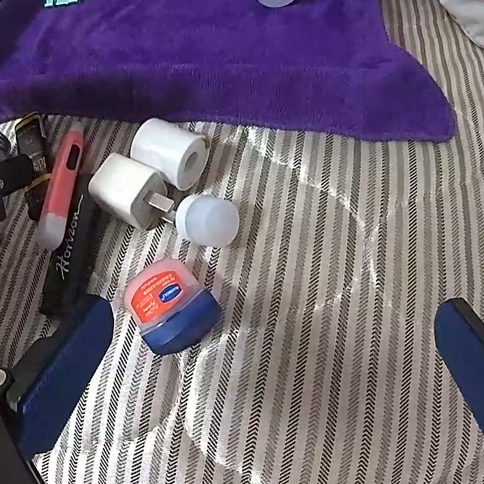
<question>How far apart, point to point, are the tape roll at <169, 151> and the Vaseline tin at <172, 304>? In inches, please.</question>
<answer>2.8 in</answer>
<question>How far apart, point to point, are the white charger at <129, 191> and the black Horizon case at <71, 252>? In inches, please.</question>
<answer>1.8 in</answer>
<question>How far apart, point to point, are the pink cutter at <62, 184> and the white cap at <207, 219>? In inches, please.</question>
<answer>3.4 in</answer>
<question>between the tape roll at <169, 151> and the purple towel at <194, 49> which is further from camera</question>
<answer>The purple towel</answer>
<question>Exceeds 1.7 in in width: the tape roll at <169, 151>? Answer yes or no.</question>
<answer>No</answer>
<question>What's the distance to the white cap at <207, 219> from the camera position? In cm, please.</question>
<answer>16.1 cm</answer>
